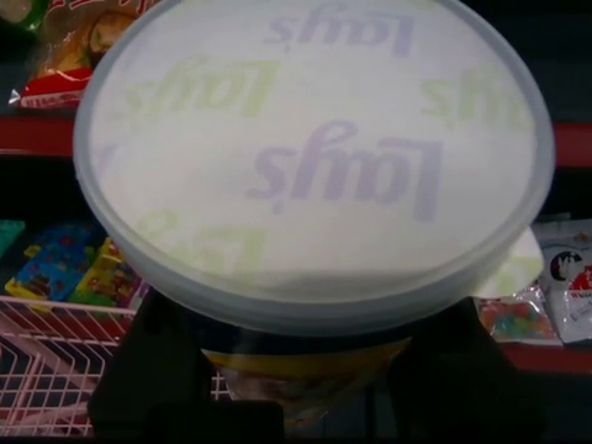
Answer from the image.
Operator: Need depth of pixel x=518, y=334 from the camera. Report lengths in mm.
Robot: Its depth is about 683mm.
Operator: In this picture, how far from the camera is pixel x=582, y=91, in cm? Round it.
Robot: It's 43cm away.
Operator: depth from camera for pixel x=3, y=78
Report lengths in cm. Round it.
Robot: That's 48cm.
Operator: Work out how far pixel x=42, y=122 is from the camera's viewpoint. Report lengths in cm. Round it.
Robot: About 40cm from the camera.
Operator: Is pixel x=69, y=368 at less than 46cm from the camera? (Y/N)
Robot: N.
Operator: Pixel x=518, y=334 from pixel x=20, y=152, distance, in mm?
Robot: ~757mm
